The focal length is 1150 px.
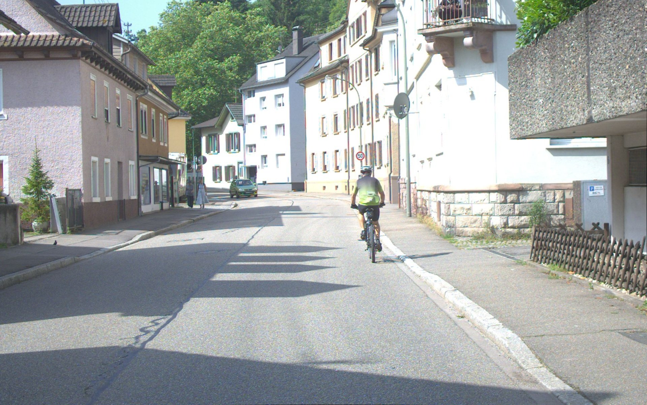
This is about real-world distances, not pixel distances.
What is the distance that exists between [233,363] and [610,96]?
5528 mm

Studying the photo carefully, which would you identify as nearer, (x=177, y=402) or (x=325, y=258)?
(x=177, y=402)

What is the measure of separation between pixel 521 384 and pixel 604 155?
18011 millimetres

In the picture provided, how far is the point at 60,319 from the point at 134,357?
12.6 ft

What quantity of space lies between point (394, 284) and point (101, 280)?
17.4 ft

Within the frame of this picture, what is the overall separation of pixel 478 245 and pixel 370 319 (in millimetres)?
12434

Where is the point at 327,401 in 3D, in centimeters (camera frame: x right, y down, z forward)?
(4, 141, 807)

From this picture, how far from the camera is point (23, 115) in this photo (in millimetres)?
35590

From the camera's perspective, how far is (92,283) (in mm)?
18869

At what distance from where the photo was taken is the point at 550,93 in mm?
15886

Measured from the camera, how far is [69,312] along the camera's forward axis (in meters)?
14.5

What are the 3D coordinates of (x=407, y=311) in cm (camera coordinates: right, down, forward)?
(101, 130, 1344)

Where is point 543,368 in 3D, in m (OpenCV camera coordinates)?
(1.78, 1.35, 9.26)

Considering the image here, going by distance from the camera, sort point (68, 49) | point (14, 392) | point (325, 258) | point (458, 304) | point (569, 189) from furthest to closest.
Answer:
point (68, 49)
point (569, 189)
point (325, 258)
point (458, 304)
point (14, 392)

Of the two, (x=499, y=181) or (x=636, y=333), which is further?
(x=499, y=181)

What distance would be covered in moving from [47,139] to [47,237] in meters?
5.94

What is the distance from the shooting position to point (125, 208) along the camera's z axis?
41677 mm

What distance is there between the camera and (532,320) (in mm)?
11605

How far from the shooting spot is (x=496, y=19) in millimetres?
26575

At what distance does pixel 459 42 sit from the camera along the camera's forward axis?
26666 mm

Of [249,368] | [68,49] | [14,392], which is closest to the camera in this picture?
[14,392]

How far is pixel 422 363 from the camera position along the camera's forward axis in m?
9.71

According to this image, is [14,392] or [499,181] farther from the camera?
[499,181]
